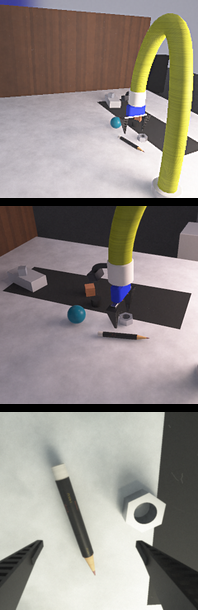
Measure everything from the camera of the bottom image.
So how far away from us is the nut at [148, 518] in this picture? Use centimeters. I'd estimate 17.5 cm.
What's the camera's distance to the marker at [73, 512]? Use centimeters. Depth: 16.2 cm.
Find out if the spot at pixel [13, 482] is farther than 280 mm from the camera no
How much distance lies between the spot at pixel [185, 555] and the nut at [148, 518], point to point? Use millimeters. It comes to 85 mm.
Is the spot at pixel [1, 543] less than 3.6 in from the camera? no
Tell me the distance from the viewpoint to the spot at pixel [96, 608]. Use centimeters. 23.3 cm or so.
